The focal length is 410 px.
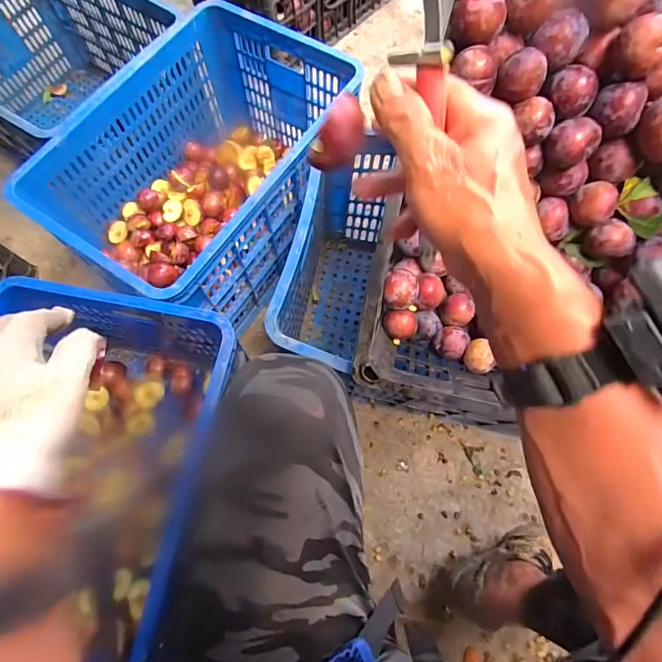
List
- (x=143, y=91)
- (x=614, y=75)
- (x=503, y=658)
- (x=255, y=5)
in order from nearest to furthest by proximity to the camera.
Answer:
(x=614, y=75) < (x=503, y=658) < (x=143, y=91) < (x=255, y=5)

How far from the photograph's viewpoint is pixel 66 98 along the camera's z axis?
1.161 metres

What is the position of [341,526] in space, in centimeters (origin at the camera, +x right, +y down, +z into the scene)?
(0.8, 17.4, 36.9)

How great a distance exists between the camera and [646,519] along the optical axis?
20.0 centimetres

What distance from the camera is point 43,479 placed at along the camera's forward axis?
293 mm

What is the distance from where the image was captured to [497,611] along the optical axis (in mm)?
581

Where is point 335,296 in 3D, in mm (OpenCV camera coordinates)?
(7, -74, 886)

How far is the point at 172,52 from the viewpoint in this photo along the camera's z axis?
0.791 m

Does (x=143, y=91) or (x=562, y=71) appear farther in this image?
(x=143, y=91)

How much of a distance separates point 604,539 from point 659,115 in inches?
17.09

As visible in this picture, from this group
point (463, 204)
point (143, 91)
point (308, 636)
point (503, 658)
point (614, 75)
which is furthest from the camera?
point (143, 91)

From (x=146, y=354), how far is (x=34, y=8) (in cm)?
98.4

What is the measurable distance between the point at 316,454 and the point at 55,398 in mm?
203

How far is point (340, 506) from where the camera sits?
364mm

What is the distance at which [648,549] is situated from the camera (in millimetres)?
200

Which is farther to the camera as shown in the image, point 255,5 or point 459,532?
point 255,5

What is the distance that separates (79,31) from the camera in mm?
1105

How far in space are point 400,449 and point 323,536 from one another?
0.473 m

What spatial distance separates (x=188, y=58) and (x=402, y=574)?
1.064 m

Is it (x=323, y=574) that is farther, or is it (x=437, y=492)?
(x=437, y=492)

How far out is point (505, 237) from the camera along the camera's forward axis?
21.4cm

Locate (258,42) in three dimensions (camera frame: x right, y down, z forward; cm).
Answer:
(-14.5, -56.7, 80.4)

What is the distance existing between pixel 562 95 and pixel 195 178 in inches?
27.83
